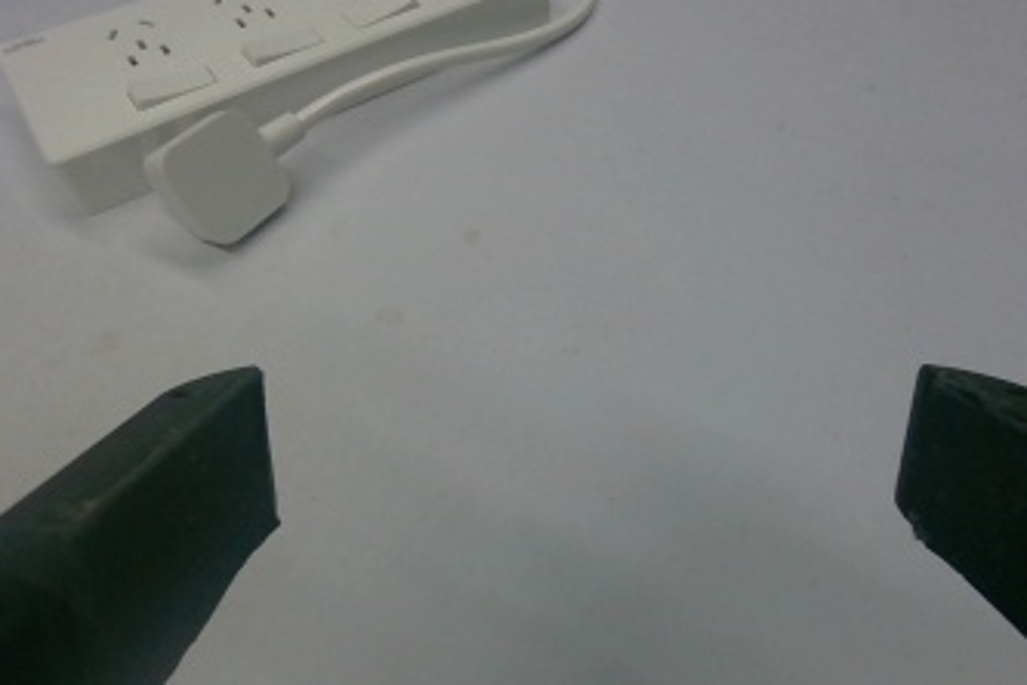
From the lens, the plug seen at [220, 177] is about 220 millimeters away.
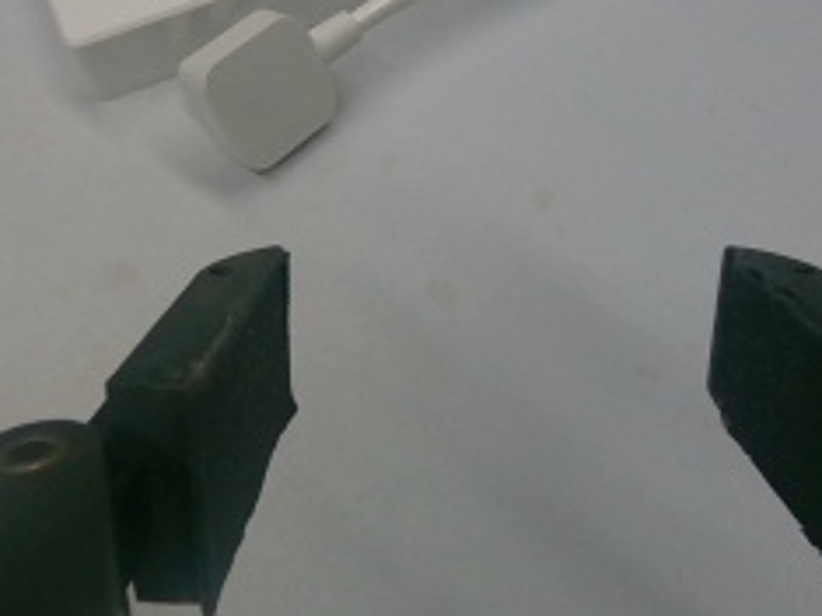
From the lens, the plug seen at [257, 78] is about 208 millimeters away.
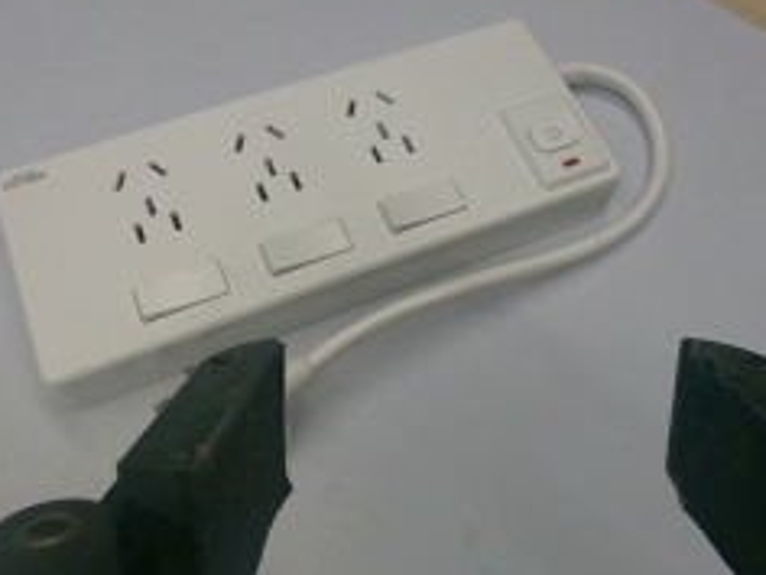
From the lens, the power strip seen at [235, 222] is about 246 millimeters away.
